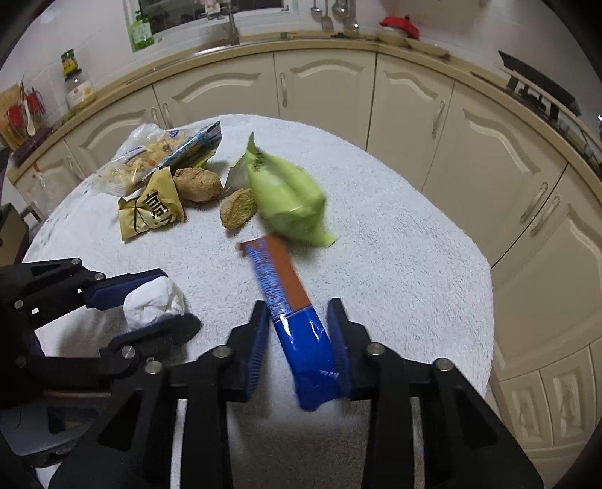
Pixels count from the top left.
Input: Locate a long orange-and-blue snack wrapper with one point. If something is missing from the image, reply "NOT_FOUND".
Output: (281,277)
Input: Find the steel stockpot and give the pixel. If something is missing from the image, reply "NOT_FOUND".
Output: NOT_FOUND
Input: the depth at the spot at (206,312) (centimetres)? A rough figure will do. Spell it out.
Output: twelve centimetres
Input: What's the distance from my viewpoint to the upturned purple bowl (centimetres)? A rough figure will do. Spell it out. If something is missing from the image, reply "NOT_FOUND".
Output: NOT_FOUND
